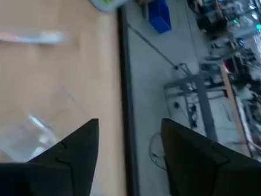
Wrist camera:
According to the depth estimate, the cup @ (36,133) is 9.2 inches from the camera.
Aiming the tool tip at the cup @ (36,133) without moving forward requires 4.2 inches to the left and 2.9 inches down.
